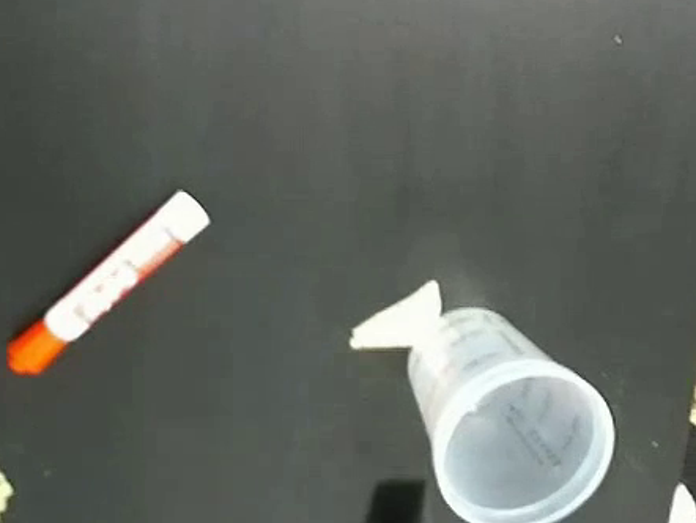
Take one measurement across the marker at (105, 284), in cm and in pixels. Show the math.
Actual size ≈ 12.7 cm
Edges: (11, 368), (197, 204)
Size in the image = sqrt((197 - 11)^2 + (368 - 204)^2) = 248 px
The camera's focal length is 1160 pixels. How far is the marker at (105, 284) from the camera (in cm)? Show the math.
Depth = focal length * actual size / size in the image = 1160 * 12.7 / 248 = 59.4 cm
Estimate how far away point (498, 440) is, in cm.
65.8
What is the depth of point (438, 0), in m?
0.58
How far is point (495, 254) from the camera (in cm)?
65.2
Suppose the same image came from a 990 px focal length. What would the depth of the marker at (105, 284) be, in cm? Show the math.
Depth = focal length * actual size / size in the image = 990 * 12.7 / 248 = 50.7 cm
